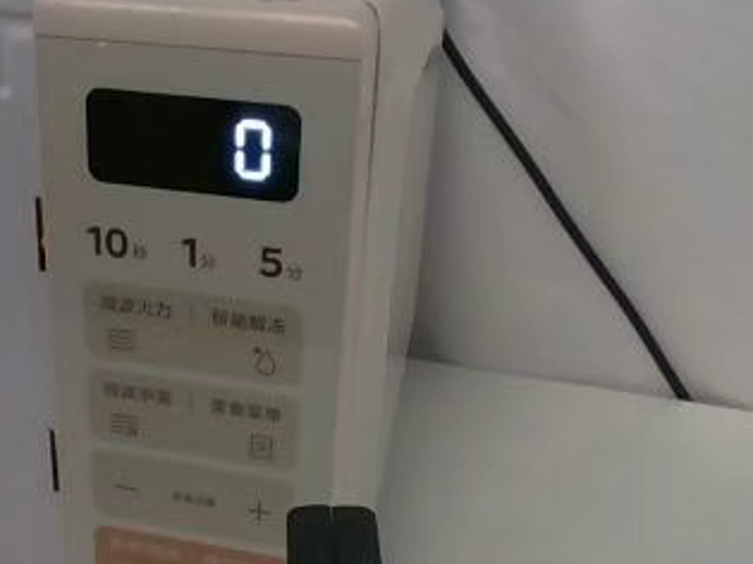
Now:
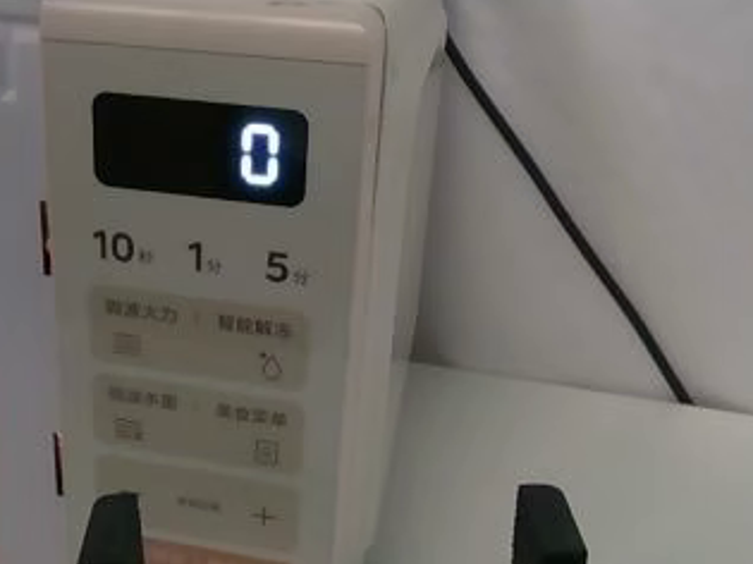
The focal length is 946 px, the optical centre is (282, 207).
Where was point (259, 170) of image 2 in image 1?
[252, 166]
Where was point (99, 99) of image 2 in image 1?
[92, 95]
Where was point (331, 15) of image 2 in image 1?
[324, 11]
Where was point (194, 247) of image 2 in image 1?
[188, 242]
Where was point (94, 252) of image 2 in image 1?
[89, 248]
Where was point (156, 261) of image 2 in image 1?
[150, 257]
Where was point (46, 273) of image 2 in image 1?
[42, 269]
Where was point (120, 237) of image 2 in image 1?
[114, 233]
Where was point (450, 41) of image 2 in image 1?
[447, 38]
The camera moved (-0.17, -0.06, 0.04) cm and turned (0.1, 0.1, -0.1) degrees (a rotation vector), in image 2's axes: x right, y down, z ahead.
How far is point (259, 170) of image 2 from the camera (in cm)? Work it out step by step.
Same point in image 1: (252, 166)
Lens distortion: small
With the camera's turn undone = (252, 166) rotated by (-0.1, -0.1, 0.1) degrees = (250, 168)
Disparity in x = 250 - 259 = -9 px, too small to triangulate
Depth ~ 22.0 cm
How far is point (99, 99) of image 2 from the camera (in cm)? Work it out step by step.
Same point in image 1: (92, 95)
Lens distortion: small
With the camera's turn undone = (92, 95) rotated by (-0.1, -0.1, 0.1) degrees = (91, 96)
Disparity in x = 91 - 99 = -8 px, too small to triangulate
Depth ~ 22.3 cm
